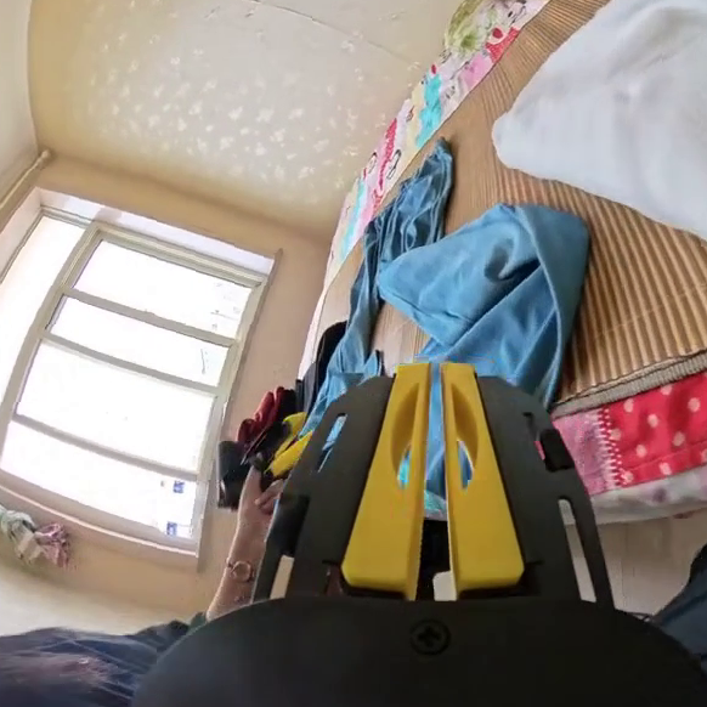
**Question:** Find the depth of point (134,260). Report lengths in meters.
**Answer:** Roughly 2.190 meters.

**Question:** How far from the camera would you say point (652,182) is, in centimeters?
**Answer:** Roughly 12.1 centimeters.

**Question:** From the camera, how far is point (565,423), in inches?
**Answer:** Roughly 7.9 inches.

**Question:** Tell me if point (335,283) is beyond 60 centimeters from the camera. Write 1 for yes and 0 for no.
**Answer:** 1

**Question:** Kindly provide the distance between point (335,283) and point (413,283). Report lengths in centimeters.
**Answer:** Roughly 87.7 centimeters.

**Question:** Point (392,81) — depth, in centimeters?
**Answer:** Roughly 133.7 centimeters.

